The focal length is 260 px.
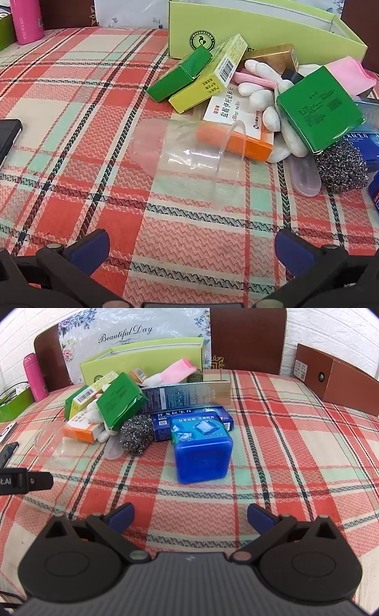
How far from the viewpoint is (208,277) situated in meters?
0.158

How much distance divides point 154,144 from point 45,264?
0.580ft

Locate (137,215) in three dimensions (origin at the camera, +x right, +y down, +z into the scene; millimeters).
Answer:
(-39, 46, 189)

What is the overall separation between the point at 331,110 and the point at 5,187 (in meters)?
0.300

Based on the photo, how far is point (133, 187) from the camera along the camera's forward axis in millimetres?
208

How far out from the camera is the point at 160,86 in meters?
0.270

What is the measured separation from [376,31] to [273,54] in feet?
1.039

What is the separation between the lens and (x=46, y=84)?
305 millimetres

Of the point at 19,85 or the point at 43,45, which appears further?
the point at 43,45

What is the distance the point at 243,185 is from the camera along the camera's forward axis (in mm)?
215

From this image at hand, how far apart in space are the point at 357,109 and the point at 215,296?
19.3 cm

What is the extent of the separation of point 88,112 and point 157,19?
0.291m

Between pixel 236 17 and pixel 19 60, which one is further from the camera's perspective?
pixel 19 60

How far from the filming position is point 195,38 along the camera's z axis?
327mm

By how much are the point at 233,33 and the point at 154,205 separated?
245 millimetres

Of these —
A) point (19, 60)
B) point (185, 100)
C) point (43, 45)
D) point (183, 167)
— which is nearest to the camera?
point (183, 167)

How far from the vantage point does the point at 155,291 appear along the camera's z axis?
148 mm

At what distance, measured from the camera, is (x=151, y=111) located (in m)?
0.277

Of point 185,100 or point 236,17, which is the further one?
point 236,17

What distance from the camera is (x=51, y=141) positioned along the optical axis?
9.37 inches

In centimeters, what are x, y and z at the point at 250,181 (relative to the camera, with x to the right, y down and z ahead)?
(5.2, 2.3, 21.9)

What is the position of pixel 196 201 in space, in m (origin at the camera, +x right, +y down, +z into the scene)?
(0.005, 0.037, 0.202)

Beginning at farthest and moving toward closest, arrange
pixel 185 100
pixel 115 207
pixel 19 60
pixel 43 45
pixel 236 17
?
pixel 43 45 > pixel 19 60 > pixel 236 17 > pixel 185 100 > pixel 115 207
